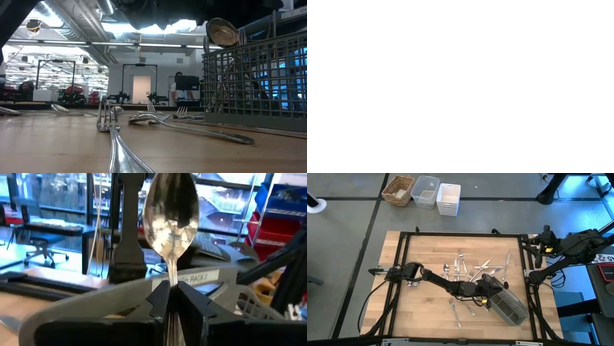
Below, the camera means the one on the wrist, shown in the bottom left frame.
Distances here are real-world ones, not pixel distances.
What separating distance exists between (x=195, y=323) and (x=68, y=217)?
12.442 ft

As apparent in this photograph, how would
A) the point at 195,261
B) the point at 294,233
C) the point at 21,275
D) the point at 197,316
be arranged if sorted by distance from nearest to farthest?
the point at 197,316
the point at 21,275
the point at 195,261
the point at 294,233

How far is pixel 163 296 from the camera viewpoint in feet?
0.262

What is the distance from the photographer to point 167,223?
117 millimetres

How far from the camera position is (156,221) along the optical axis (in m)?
0.116

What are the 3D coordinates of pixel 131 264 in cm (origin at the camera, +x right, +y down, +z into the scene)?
(-5.2, 0.8, 35.1)

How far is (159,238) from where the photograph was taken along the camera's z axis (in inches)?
4.55

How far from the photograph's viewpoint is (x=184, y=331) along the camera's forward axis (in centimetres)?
8.3

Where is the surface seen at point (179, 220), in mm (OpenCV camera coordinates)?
(18, -31, 119)

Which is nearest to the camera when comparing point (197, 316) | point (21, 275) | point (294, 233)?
point (197, 316)

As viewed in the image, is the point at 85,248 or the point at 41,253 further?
the point at 41,253

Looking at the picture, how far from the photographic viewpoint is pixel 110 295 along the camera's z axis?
0.108 metres

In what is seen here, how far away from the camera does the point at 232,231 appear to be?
2935mm

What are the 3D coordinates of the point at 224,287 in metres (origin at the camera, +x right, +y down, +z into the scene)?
(0.090, 0.034, 0.201)

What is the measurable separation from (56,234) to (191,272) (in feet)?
5.919

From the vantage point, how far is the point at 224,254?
2.617 ft

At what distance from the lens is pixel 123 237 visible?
14.34 inches

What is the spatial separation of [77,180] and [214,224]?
278.8cm

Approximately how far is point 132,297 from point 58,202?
383.6 cm

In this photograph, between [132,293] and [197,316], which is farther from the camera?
[132,293]

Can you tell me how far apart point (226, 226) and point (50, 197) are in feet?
11.706

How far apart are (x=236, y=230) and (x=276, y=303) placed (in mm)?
2956

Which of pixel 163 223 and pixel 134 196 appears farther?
pixel 134 196
